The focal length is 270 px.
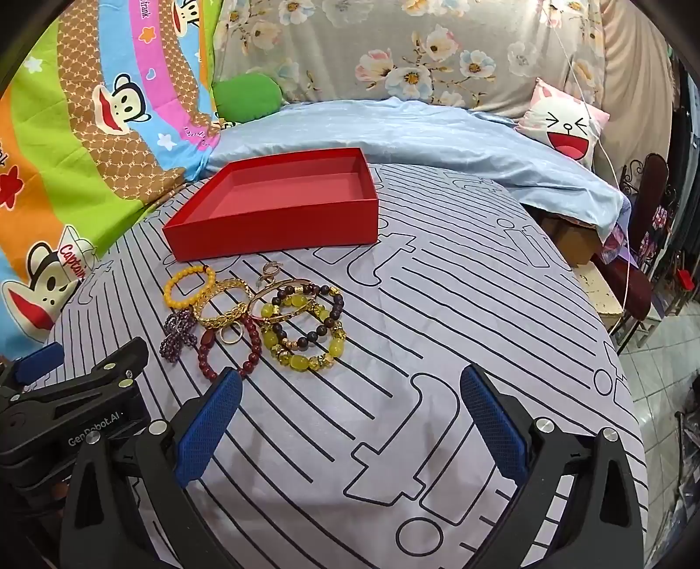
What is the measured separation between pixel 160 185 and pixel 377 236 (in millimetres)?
478

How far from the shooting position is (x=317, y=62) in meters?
0.902

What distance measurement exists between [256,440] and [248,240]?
19.7 cm

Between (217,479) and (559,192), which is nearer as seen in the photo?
(217,479)

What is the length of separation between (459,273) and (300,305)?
5.89 inches

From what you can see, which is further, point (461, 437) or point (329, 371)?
point (329, 371)

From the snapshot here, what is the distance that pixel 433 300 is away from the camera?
222 millimetres

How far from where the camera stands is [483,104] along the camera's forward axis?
0.954 m

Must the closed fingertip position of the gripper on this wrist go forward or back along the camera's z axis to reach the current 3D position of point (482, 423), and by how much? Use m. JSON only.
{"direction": "back", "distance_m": 0.040}

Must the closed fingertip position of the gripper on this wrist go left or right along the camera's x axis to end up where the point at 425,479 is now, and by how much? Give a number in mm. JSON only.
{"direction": "right", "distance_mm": 40}

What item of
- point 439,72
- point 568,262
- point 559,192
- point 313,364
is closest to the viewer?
point 313,364

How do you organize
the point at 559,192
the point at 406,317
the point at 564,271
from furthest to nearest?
1. the point at 559,192
2. the point at 564,271
3. the point at 406,317

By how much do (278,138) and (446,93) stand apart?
935 millimetres

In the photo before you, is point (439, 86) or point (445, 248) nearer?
point (445, 248)

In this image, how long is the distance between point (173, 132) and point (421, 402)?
2.602 feet

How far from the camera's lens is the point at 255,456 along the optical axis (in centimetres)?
13.6

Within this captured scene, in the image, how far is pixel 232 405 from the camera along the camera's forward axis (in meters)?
0.099

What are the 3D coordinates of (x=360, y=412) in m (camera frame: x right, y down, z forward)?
(0.006, 0.073, 0.158)

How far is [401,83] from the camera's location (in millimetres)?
972

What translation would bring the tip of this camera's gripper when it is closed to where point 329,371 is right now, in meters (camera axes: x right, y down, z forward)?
(-0.016, 0.016, 0.052)

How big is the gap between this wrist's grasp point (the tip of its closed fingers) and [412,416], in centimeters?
5.9

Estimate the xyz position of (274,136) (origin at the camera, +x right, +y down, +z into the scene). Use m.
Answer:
(-0.201, -0.415, 0.605)

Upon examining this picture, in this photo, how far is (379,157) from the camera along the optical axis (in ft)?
1.714

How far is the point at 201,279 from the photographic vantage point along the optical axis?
25.8 centimetres

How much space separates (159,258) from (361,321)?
288mm

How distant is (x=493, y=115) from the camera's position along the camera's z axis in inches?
37.19

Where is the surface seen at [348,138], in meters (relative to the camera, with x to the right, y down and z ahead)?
(-0.006, -0.345, 0.531)
